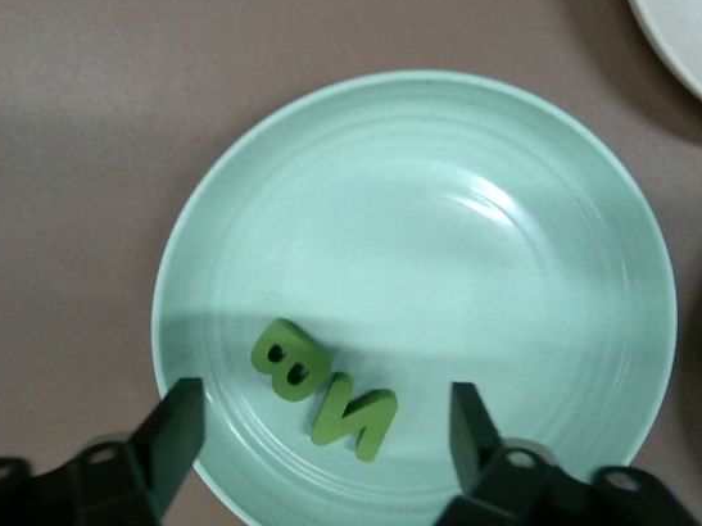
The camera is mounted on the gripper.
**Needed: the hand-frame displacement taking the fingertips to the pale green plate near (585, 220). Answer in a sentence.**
The TCP reaches the pale green plate near (585, 220) after a tool-frame translation of 10.0 centimeters to the right, 6.1 centimeters up and 3.6 centimeters forward.

